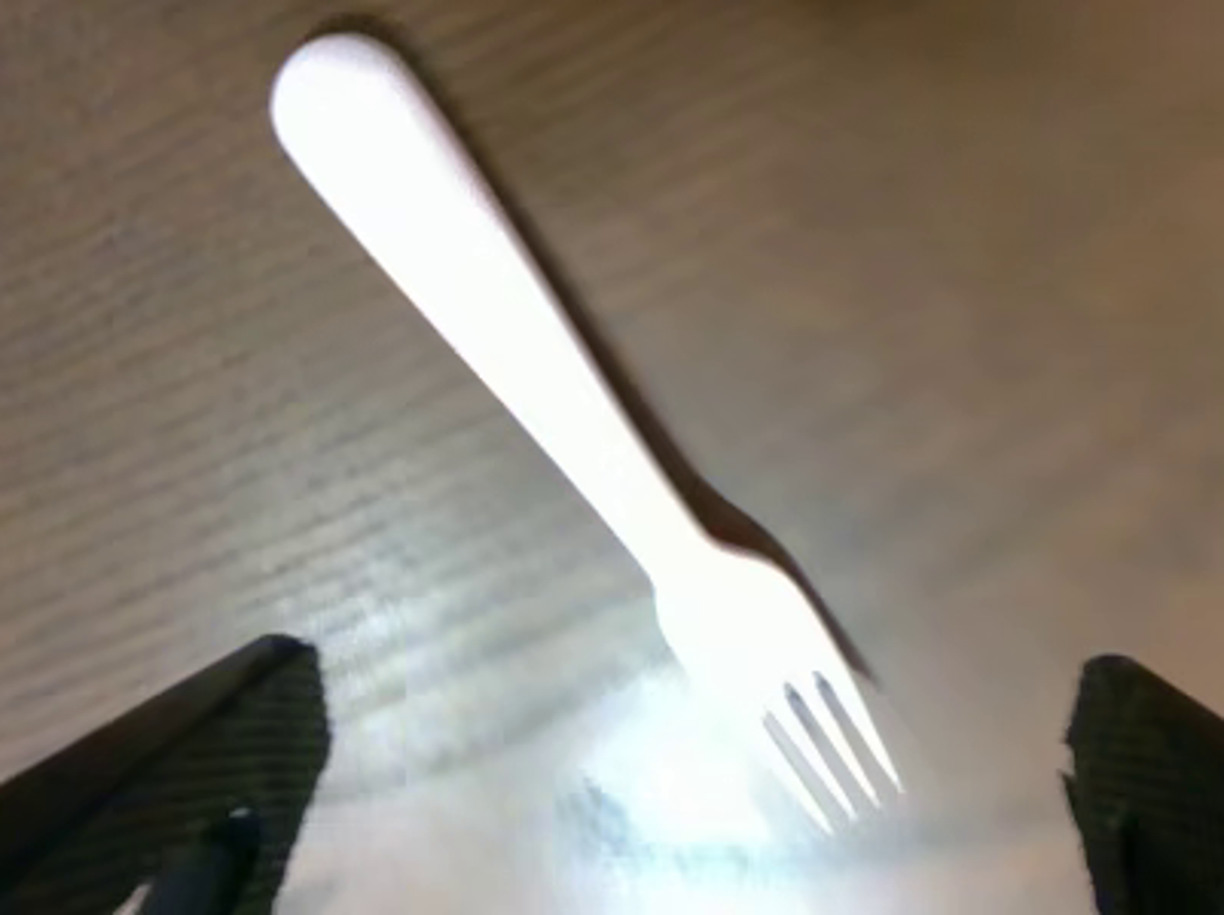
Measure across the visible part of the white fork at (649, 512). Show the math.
Physical span ~ 16.6 cm
Edge pixels: (303, 50), (852, 783)
Span in pixels = sqrt((852 - 303)**2 + (783 - 50)**2) = 916 px
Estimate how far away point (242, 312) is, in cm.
16.5
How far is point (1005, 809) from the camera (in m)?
0.20
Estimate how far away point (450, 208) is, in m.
0.16
